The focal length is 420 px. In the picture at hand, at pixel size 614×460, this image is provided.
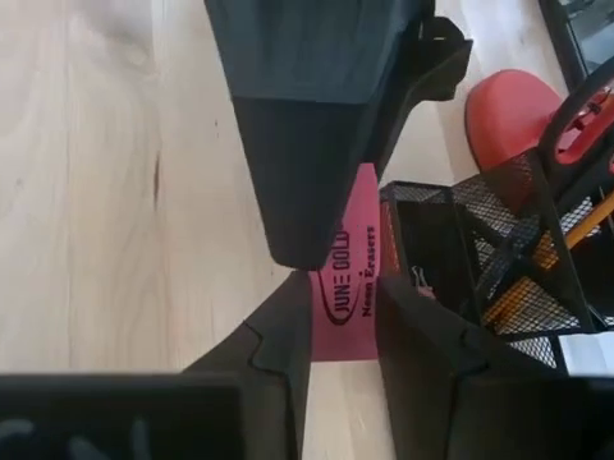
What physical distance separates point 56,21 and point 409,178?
9.79 inches

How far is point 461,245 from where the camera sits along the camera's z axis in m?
0.278

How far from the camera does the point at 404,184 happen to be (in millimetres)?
260

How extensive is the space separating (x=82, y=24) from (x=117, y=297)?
0.493 feet

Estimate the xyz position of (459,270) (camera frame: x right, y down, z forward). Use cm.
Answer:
(10.1, 2.6, 27.7)

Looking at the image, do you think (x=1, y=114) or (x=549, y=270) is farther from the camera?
(x=549, y=270)

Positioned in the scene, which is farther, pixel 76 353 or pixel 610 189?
pixel 610 189

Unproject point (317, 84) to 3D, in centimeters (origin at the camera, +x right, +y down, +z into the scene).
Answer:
(0.2, -2.7, 7.8)

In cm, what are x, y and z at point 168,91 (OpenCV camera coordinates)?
(-8.0, -8.0, 23.7)

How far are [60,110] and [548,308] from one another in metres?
0.279

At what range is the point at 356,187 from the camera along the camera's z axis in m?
0.099

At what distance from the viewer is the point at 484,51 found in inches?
16.98

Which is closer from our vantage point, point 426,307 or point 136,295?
point 426,307

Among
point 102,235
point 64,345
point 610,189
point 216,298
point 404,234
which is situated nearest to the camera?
point 64,345

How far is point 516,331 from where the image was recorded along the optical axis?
25.8cm

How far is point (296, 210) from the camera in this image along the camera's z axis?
0.087m

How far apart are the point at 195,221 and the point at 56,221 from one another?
6.6cm

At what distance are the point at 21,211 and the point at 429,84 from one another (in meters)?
0.180

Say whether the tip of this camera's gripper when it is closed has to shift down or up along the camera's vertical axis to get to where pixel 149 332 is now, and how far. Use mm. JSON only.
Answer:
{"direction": "down", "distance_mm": 31}

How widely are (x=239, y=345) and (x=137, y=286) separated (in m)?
0.152

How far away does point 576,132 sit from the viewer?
23.1 centimetres

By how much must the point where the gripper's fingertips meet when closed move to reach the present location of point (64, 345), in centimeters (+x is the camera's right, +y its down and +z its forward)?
(-11.4, 3.3, 6.9)

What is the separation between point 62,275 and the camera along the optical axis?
185 millimetres

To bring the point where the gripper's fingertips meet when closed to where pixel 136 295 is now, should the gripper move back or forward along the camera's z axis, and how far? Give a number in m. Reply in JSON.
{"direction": "forward", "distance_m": 0.090}

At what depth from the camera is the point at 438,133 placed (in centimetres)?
35.5

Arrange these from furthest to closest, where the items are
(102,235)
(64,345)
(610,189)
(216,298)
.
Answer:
(610,189), (216,298), (102,235), (64,345)

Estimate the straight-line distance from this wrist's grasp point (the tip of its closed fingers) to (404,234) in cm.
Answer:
20.4
